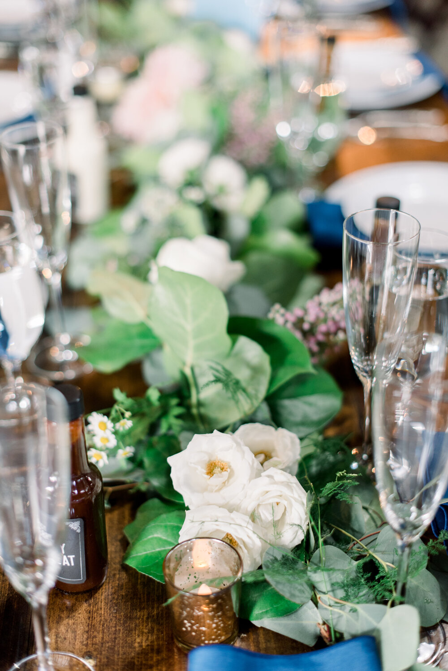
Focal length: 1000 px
the mercury glass votive holder overall length	2.8 inches.
the champagne flute @ 376,288 tip-to-tip length	7.3 inches.
the brown glass bottle overall length	5.5 inches.
the champagne flute @ 376,288 measured width	2.0 inches.
width of the mercury glass votive holder	1.9 inches.
depth order the champagne flute @ 376,288 vs the mercury glass votive holder - farther	The champagne flute.
d(the blue napkin @ 325,223, the mercury glass votive holder @ 203,591)	22.3 inches.
